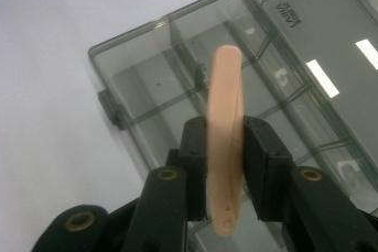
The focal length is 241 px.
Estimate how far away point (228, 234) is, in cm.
9.0
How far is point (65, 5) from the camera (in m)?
0.218
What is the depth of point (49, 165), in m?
0.184
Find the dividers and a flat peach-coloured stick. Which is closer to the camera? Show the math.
Dividers: at (190, 92), depth ≈ 20.5 cm
Flat peach-coloured stick: at (225, 92), depth ≈ 8.2 cm
Compare the depths: 8.2 < 20.5
Closer: flat peach-coloured stick
